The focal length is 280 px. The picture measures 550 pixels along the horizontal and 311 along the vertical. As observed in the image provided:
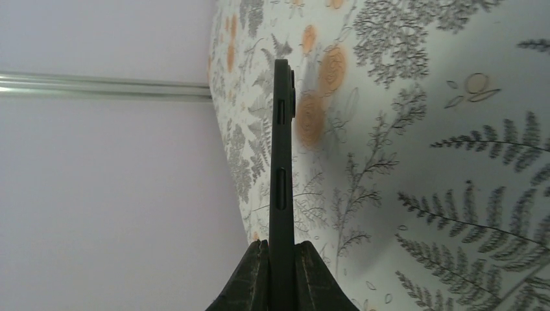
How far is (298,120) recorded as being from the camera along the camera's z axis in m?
0.217

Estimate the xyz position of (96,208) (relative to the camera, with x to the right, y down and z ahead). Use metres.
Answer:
(-0.246, 0.074, 0.382)

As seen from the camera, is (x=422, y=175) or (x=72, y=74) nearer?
(x=422, y=175)

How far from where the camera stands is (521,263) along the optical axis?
86mm

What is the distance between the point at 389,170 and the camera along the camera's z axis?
0.440ft

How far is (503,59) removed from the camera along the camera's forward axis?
8.9 centimetres

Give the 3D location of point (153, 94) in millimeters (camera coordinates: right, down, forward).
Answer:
(-245, -121, 558)

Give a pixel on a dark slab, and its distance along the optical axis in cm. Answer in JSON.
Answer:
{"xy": [281, 162], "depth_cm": 10.6}

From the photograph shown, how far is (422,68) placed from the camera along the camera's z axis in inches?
4.55

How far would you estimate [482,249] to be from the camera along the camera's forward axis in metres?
0.097

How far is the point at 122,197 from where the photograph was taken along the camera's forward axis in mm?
403

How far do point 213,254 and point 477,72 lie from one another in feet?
1.200

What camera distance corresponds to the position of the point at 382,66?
13.6cm

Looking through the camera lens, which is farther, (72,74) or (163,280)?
(72,74)

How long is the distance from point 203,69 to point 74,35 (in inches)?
8.68

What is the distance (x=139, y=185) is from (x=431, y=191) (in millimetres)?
412

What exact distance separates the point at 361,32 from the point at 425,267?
11.8 centimetres

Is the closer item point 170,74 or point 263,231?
point 263,231
